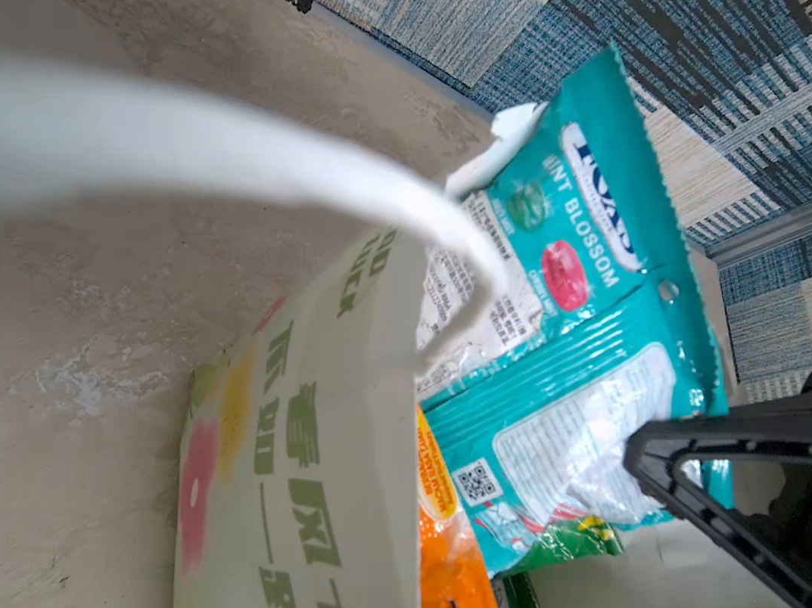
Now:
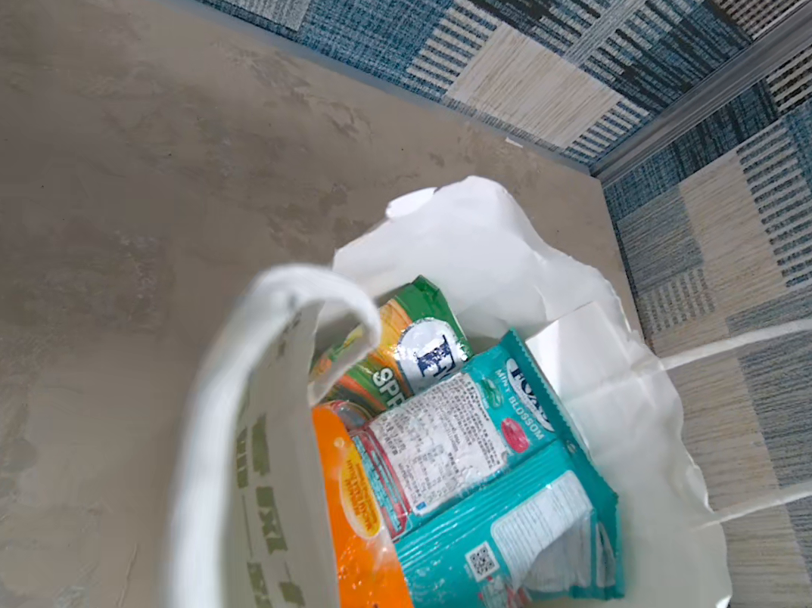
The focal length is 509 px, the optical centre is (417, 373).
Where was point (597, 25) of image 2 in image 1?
[754, 121]
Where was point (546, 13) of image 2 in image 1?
[707, 103]
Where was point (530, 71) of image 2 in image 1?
[675, 153]
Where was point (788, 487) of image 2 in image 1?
out of view
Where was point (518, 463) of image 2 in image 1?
moved
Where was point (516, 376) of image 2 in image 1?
moved
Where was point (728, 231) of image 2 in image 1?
out of view
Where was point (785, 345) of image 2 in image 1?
out of view
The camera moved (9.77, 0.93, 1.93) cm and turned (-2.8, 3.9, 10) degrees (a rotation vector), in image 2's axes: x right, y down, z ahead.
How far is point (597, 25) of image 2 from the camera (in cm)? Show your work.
Same point in image 1: (754, 121)
Lens distortion: small, but non-square pixels can throw off triangulation
Depth ≈ 62.6 cm
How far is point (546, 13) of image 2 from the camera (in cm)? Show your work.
Same point in image 1: (707, 103)
Lens distortion: small, but non-square pixels can throw off triangulation
Depth ≈ 59.5 cm
